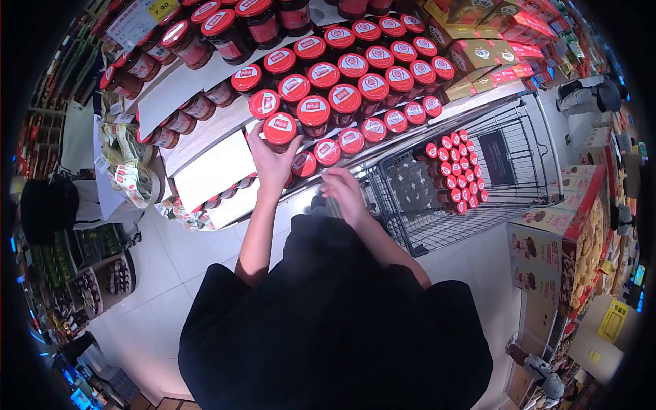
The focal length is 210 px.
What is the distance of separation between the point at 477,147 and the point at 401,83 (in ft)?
2.452

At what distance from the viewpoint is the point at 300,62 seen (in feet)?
1.209

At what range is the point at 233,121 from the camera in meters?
0.459

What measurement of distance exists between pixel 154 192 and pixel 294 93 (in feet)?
1.495

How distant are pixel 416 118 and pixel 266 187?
414mm

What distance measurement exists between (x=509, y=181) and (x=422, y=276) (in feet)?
2.518

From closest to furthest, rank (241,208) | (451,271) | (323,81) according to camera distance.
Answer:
(323,81) → (241,208) → (451,271)

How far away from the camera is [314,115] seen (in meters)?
0.371

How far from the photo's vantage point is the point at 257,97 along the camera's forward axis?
1.189 feet

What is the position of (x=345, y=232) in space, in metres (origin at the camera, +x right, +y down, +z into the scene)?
(0.031, 0.045, 0.505)

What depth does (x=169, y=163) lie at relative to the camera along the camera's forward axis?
463mm

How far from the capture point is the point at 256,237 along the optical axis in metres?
0.413

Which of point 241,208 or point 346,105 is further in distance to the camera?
point 241,208

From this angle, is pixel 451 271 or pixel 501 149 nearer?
pixel 501 149

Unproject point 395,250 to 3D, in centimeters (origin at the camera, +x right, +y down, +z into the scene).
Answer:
(13.0, 7.7, 41.8)

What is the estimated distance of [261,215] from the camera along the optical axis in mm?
412

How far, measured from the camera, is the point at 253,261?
16.19 inches

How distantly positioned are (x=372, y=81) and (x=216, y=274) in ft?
1.587

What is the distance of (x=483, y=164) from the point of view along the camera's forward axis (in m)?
0.850

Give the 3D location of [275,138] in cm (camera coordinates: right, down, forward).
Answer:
(-11.0, -14.4, 37.6)

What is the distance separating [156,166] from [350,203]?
1.906 ft

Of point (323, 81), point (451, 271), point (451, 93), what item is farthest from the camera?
point (451, 271)

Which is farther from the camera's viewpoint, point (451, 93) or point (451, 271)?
point (451, 271)
